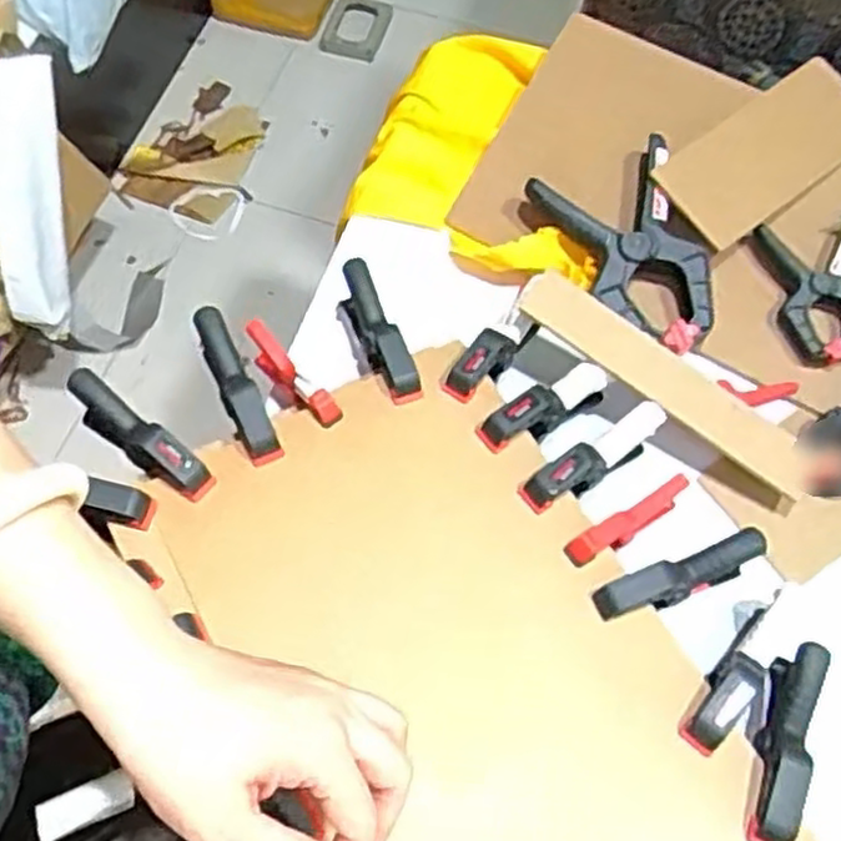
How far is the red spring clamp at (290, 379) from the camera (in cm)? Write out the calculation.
Edge pixels: (245, 326), (337, 422)
Actual span ≈ 9.3 cm
Span in pixels = √((337 − 245)² + (422 − 326)²) = 133 px
Focal length ≈ 900 px
Distance = focal length × actual span / span in pixels = 900 × 9.3 / 133 = 62.9 cm
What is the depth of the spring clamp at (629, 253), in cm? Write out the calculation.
Edge pixels: (643, 154), (710, 330)
Actual span ≈ 14.3 cm
Span in pixels = √((710 − 643)² + (330 − 154)²) = 188 px
Distance = focal length × actual span / span in pixels = 900 × 14.3 / 188 = 68.5 cm
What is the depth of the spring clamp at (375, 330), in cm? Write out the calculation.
Edge pixels: (344, 264), (409, 400)
Actual span ≈ 10.7 cm
Span in pixels = √((409 − 344)² + (400 − 264)²) = 151 px
Distance = focal length × actual span / span in pixels = 900 × 10.7 / 151 = 63.8 cm
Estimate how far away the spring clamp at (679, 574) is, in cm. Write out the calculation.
Edge pixels: (596, 610), (767, 543)
Actual span ≈ 11.5 cm
Span in pixels = √((767 − 596)² + (610 − 543)²) = 184 px
Distance = focal length × actual span / span in pixels = 900 × 11.5 / 184 = 56.2 cm
